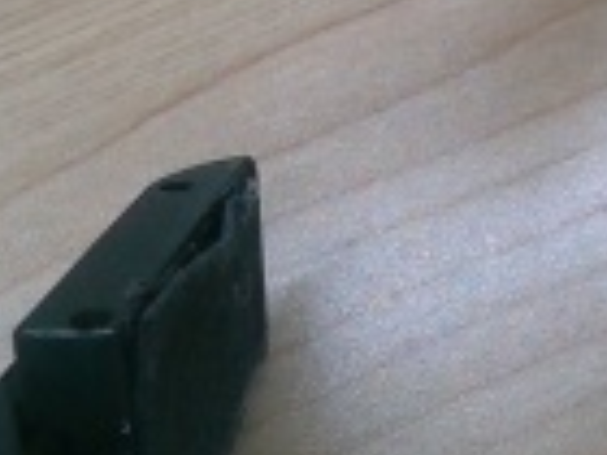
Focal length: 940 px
Does the gap between the lens and pixel (x=283, y=184) exceed 20 centimeters?
Answer: no
Estimate the true distance between pixel (x=106, y=145) and pixel (x=136, y=123). Give it in cm. Digits only.
Answer: 0.5
Measure pixel (x=197, y=54) to pixel (x=349, y=396), straight line. Give it in cm. Digits only.
Answer: 5.2
Let me know the depth of pixel (x=106, y=145). Give it in cm. Digits only.
Answer: 12.4
checking depth order, pixel (x=349, y=396) or pixel (x=197, y=54) nearer the camera?
Answer: pixel (x=349, y=396)
Distance from camera: which is greater, pixel (x=600, y=331) or pixel (x=136, y=123)?
Answer: pixel (x=136, y=123)
What is the depth value of pixel (x=401, y=127) (cm)? Digits only.
Answer: 12.0
How far is pixel (x=600, y=331) from pixel (x=283, y=184) (cm)? Digits only.
Answer: 4.2
